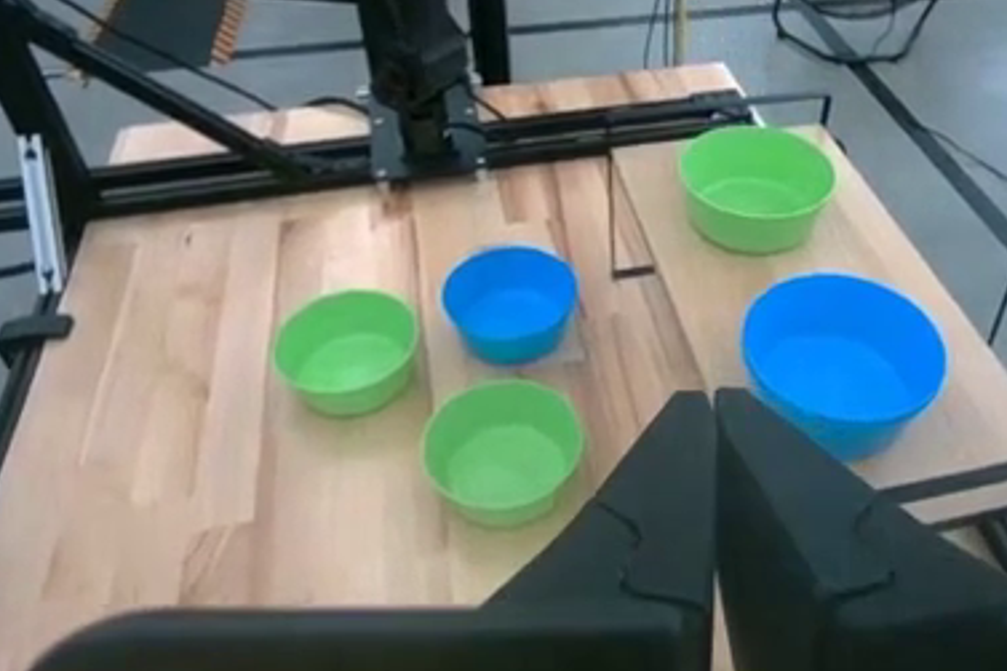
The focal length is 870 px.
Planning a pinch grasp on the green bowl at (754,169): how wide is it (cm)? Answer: About 11.1 centimeters
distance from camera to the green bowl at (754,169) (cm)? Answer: About 70.0 centimeters
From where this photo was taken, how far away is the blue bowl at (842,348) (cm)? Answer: About 55.7 centimeters
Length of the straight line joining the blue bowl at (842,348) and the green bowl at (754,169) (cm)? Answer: About 19.8 centimeters
